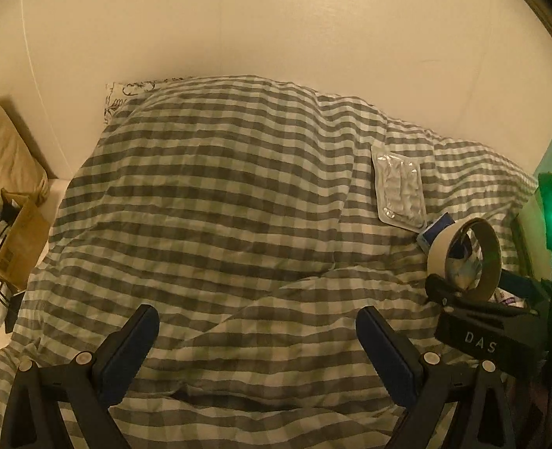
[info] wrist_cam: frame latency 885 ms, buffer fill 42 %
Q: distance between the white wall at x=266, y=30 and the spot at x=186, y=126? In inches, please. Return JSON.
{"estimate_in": 7.0}
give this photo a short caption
gripper over a checkered cloth
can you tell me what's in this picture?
a dark two-fingered gripper is over a rumpled checkered cloth, with a silvery blister pack and a roll of tape lying on the right side.
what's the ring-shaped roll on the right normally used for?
sticking or sealing things
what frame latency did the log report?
the log reported a frame latency of 885 ms.
